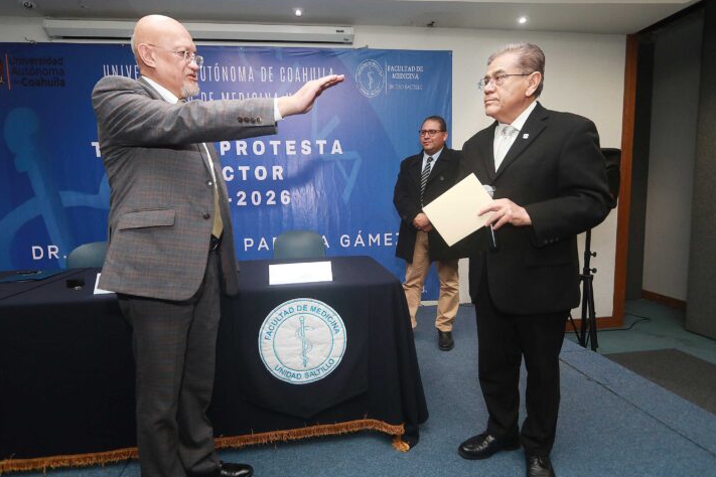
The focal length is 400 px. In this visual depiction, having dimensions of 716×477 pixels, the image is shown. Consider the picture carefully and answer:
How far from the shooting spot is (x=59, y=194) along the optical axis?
10.8 ft

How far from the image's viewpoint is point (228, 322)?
1.65 meters

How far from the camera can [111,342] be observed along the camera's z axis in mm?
1573

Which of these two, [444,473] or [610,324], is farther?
[610,324]

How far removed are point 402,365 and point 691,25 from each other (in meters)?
4.74

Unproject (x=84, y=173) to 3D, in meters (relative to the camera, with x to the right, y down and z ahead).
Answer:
(-2.28, -0.54, 3.32)

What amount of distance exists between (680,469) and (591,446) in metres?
0.31

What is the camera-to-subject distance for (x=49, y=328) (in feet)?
4.99

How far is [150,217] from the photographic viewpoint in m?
1.20

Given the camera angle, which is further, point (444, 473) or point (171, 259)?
point (444, 473)

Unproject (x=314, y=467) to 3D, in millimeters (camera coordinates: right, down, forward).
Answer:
(-182, 955, 1692)

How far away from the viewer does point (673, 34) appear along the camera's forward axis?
4285 millimetres

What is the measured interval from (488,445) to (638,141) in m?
4.32

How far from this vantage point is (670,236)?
4389 mm

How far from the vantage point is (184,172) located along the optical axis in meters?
1.27

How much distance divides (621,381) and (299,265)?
2057 millimetres

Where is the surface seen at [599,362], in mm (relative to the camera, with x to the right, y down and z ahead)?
(1601, 824, 2714)

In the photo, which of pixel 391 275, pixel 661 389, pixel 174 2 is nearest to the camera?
pixel 391 275

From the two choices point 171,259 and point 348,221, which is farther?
point 348,221

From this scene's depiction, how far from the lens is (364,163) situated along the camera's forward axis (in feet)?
11.8

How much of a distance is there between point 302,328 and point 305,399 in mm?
309

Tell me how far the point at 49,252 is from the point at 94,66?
158cm

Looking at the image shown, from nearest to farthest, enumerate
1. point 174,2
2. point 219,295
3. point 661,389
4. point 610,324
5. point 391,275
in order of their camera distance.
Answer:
1. point 219,295
2. point 391,275
3. point 661,389
4. point 174,2
5. point 610,324
